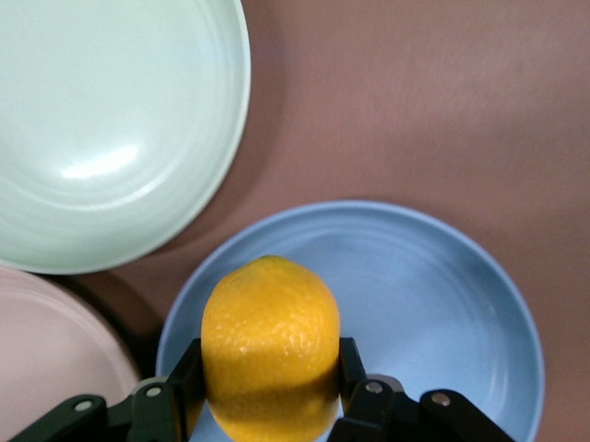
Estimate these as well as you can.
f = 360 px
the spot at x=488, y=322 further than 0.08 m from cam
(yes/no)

Yes.

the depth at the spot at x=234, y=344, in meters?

0.127 m.

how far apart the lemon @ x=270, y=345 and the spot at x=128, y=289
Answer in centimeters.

Best guess: 11.7 cm.

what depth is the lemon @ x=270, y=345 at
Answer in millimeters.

125 mm from the camera.

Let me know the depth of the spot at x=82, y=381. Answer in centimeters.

20.6 cm or so.

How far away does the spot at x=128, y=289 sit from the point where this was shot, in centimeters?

Somewhere near 20.3 cm.

